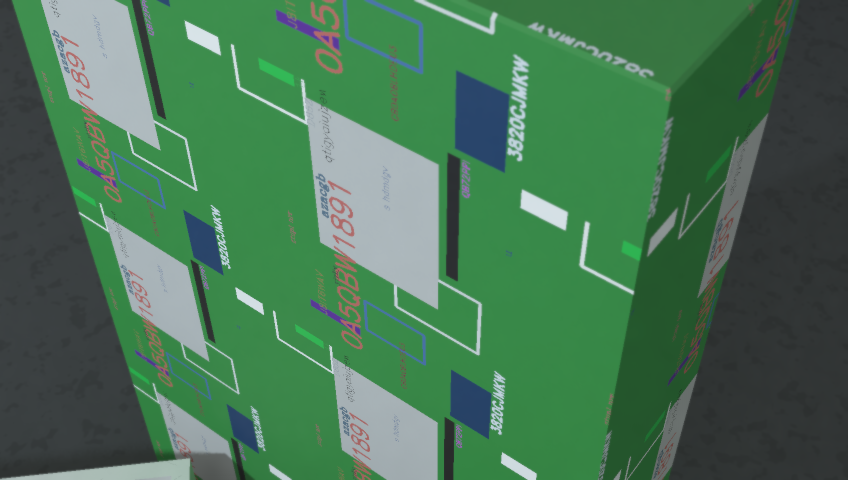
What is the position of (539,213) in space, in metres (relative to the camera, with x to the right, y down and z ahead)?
(0.022, -0.005, 0.219)

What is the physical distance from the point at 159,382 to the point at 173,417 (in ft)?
0.06

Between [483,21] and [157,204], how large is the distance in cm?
15.0

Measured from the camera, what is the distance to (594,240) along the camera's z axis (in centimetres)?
21.4

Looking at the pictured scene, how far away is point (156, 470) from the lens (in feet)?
1.30

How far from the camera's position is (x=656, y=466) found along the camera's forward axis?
317mm

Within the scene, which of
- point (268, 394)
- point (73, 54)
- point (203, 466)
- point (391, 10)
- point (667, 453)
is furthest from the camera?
point (203, 466)

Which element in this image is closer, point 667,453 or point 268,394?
point 667,453

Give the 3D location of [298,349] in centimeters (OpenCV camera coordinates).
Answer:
(-3.5, 3.0, 31.9)

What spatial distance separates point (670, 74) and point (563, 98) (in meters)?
0.02

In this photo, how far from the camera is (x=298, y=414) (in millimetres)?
346

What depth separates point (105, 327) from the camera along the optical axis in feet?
1.75

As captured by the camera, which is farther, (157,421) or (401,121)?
(157,421)

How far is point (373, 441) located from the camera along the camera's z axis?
1.065 ft

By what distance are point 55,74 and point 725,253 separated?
0.18 meters

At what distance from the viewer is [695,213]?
0.23 m

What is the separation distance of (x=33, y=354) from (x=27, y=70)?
0.695ft

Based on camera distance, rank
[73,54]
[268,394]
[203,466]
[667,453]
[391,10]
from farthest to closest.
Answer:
[203,466] > [268,394] > [667,453] > [73,54] > [391,10]

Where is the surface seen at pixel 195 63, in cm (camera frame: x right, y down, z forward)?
(-5.2, -4.0, 26.3)

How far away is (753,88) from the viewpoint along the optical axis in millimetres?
221

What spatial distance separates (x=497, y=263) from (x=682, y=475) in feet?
0.90

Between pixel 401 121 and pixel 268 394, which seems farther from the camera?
pixel 268 394

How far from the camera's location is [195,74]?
26.6 centimetres
